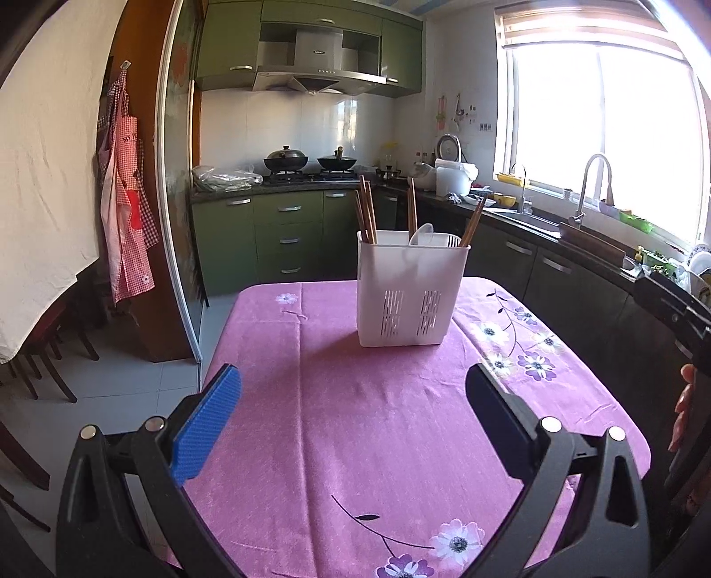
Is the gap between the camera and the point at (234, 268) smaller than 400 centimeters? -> Yes
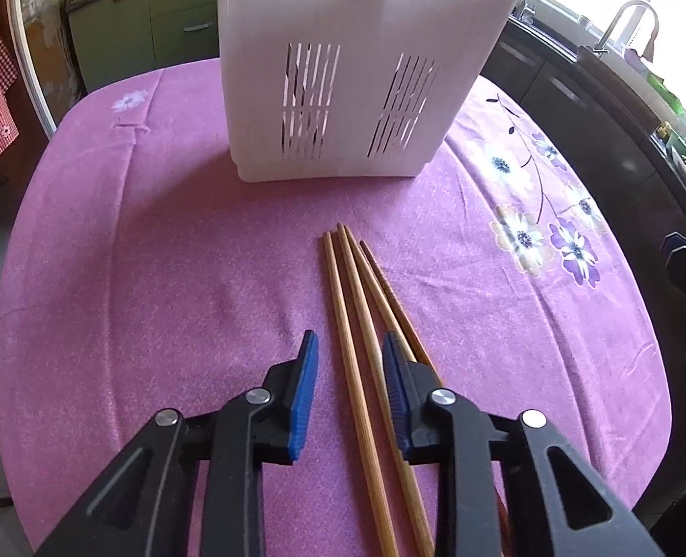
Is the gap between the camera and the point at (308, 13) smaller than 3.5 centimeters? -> No
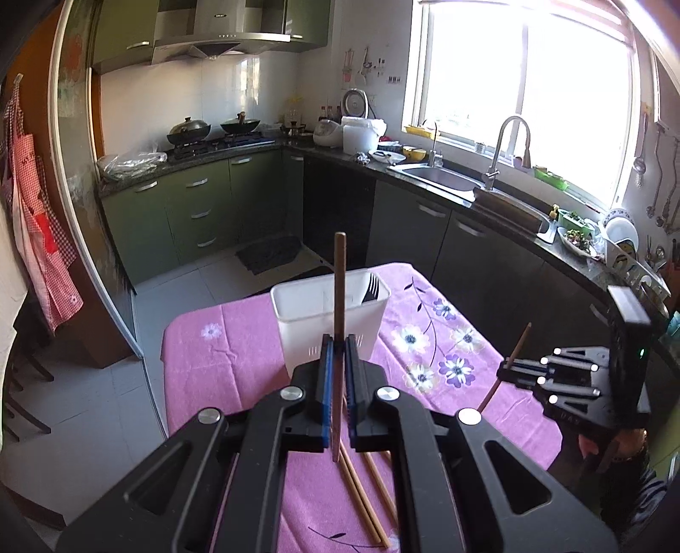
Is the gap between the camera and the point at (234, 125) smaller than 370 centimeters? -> Yes
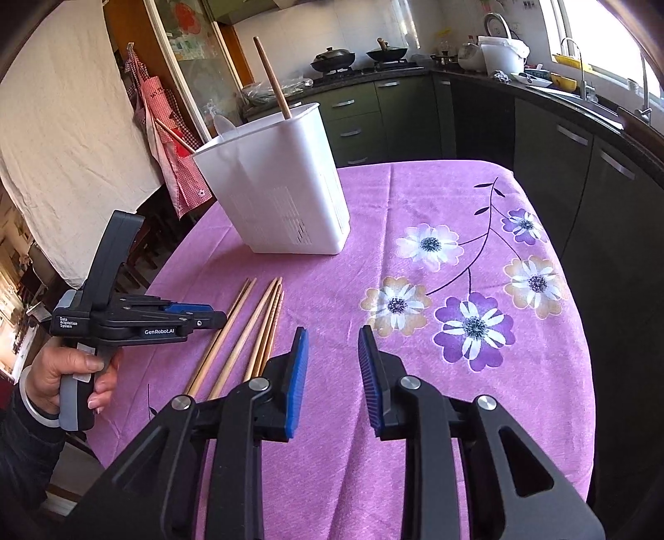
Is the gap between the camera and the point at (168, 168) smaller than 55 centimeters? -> No
